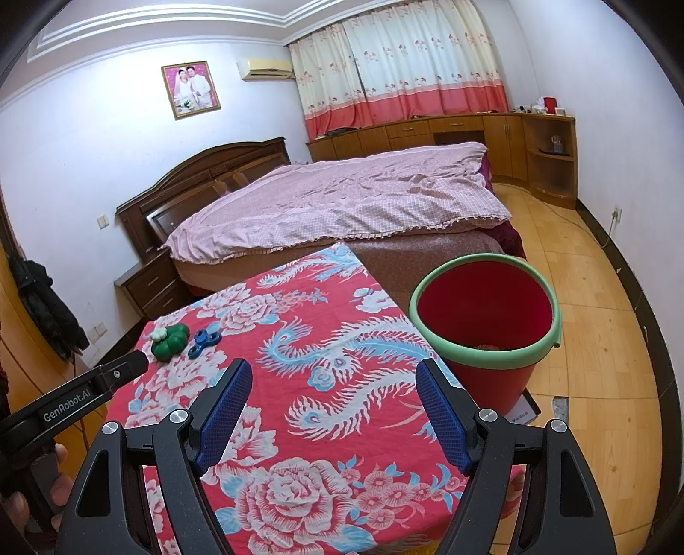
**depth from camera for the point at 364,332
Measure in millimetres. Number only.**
347

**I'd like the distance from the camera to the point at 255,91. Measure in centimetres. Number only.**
233.1

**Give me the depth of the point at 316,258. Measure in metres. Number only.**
0.576

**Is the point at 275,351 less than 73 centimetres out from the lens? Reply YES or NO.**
YES.

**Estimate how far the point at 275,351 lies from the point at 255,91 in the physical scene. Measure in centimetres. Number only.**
325.9

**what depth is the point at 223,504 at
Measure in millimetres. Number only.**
185

